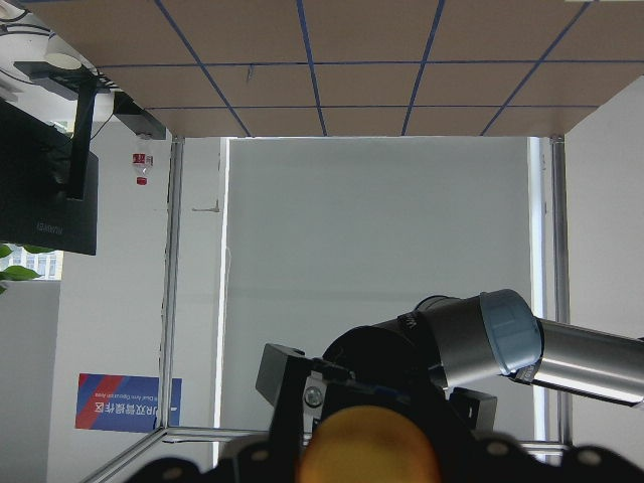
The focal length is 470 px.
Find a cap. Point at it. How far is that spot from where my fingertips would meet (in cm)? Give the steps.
Where the fingertips would meet: at (358, 410), depth: about 16.0 cm
Cap: at (367, 447), depth: about 12.2 cm
Forward = object depth - fingertip depth = 12.2 - 16.0 = -3.8 cm
Right of the fingertips: about 0.0 cm
Down from the fingertips: about -0.4 cm
Straight-line distance = sqrt(forward^2 + right^2 + down^2) = sqrt((-3.8)^2 + 0.0^2 + (-0.4)^2) = 3.8 cm
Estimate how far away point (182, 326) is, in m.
2.492
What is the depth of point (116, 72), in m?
1.053
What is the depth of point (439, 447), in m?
0.122
